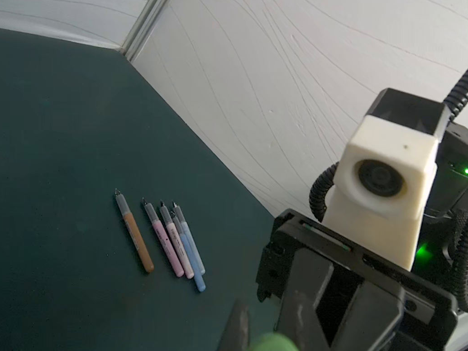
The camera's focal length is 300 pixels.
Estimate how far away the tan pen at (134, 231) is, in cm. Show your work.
Real size ≈ 12.0 cm
Opposite edges: (116, 189), (151, 272)
Size in the image = √((151 − 116)² + (272 − 189)²) = 90 px
Depth = focal length × real size / size in the image = 300 × 12.0 / 90 = 40.0 cm
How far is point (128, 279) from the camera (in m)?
0.353
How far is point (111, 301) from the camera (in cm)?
32.4
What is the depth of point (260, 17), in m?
0.711
